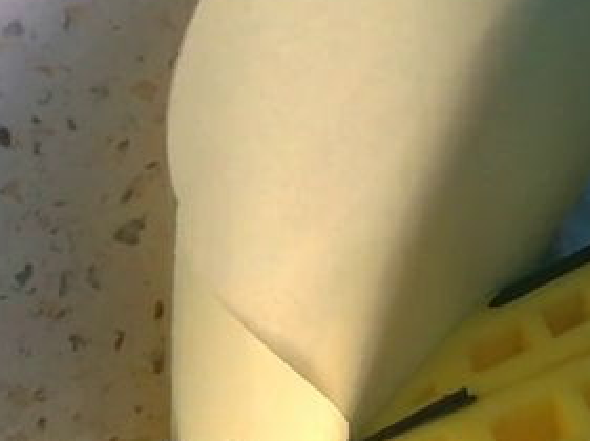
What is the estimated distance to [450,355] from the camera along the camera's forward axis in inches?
5.60

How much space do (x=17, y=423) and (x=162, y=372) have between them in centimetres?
2.1

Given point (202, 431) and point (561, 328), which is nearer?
point (202, 431)

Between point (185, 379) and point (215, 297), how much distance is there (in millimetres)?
12

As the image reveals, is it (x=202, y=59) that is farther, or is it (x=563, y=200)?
(x=563, y=200)

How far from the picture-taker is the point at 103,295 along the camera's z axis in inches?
3.97

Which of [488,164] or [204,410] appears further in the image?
[488,164]

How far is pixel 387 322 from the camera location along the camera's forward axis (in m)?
0.134

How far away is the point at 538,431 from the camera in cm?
11.9

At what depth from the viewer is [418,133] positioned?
5.07 inches

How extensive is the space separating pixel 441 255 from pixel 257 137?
45mm

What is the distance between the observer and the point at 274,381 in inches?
4.70

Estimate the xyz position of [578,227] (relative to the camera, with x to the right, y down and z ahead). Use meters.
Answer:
(0.055, 0.001, 0.173)

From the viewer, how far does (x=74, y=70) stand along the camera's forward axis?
0.093 m

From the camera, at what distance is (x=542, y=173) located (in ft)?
0.509

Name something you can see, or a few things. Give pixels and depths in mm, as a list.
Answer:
- paper (412, 82): 125 mm

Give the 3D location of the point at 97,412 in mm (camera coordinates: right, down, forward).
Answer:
(-25, 25, 103)
